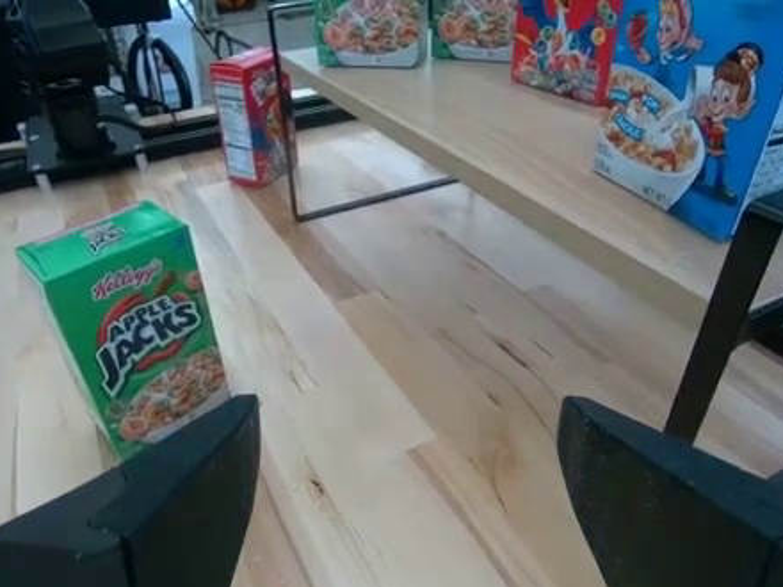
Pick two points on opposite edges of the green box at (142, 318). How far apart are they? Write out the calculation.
Actual size ≈ 7.2 cm
Opposite edges: (69, 354), (204, 289)
Apparent size = √((204 − 69)² + (354 − 289)²) = 150 px
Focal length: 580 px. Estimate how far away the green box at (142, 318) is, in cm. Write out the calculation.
Distance = focal length × actual size ÷ apparent size = 580 × 7.2 ÷ 150 = 27.8 cm
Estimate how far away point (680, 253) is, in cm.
19.2
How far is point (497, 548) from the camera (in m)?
0.270
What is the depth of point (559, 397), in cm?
34.7
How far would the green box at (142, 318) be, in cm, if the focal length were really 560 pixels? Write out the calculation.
Distance = focal length × actual size ÷ apparent size = 560 × 7.2 ÷ 150 = 26.9 cm
